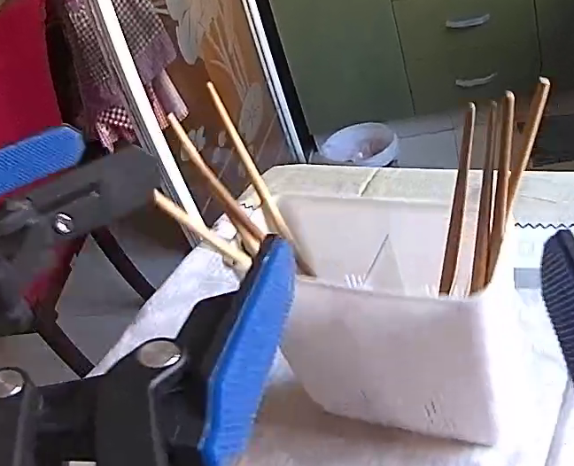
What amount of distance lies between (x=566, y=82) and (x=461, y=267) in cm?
173.7

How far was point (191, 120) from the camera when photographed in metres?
1.21

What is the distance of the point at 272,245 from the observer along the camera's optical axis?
12.6 centimetres

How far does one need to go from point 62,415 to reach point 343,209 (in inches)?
9.13

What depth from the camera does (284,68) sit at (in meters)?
1.87

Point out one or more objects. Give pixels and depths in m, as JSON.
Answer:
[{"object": "caddy", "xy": [407, 355], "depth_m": 0.265}]

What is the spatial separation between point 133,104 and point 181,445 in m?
0.97

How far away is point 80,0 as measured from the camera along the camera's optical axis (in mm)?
1107

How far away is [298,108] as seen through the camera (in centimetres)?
194.3

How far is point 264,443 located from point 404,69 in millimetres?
1610

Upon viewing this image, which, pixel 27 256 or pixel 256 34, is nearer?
pixel 27 256

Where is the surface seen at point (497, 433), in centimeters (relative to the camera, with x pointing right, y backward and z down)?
(11.7, -29.7, 12.6)

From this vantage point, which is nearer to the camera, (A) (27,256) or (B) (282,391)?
(A) (27,256)

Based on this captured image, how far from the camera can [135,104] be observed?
0.97m

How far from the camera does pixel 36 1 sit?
106.2 cm

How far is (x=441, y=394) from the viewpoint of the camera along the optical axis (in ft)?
0.92

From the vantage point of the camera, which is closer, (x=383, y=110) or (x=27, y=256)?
(x=27, y=256)

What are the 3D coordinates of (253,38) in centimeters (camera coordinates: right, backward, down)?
(-11.9, -165.7, -60.5)
